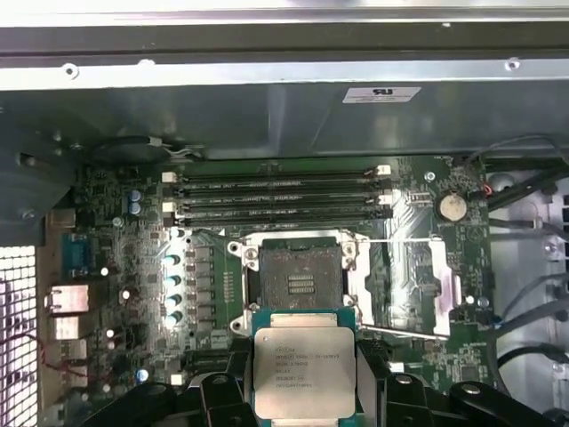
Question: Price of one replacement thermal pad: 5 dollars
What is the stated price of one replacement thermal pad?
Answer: The stated price of one replacement thermal pad is 5 dollars.

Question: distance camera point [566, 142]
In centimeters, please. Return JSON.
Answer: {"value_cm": 24.1}

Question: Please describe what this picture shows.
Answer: The picture shows a gripper holding a processor in front of an open socket on a green motherboard inside a metal computer case.

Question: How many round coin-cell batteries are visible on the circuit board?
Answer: There is one round coin-cell battery visible.

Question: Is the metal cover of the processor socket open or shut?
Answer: It is open.

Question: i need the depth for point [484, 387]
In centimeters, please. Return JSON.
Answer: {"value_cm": 10.3}

